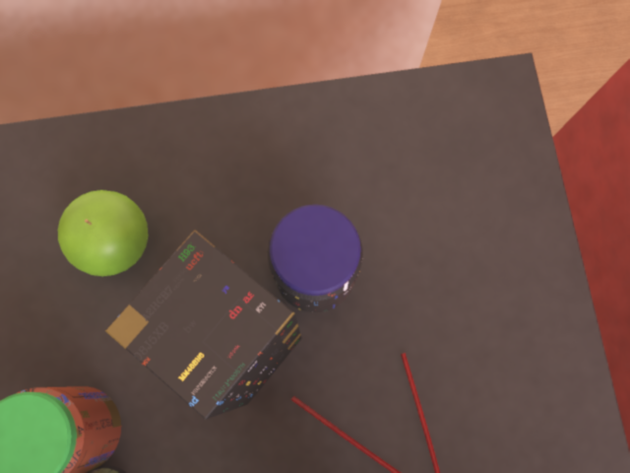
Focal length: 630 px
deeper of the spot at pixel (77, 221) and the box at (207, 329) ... the spot at pixel (77, 221)
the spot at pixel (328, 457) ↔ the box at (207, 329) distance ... 262 millimeters
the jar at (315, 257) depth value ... 490 millimeters
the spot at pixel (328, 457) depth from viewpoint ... 568 millimeters
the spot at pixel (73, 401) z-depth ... 484 millimeters
